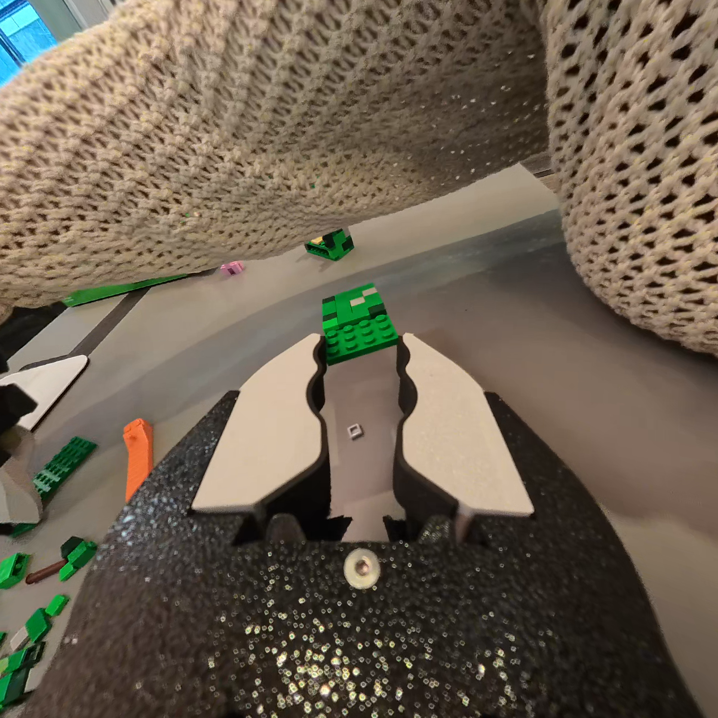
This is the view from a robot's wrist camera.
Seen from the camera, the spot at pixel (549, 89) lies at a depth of 13.4 centimeters.
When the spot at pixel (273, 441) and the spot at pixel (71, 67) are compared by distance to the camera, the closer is the spot at pixel (273, 441).
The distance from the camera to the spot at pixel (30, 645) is 15.9 centimeters.
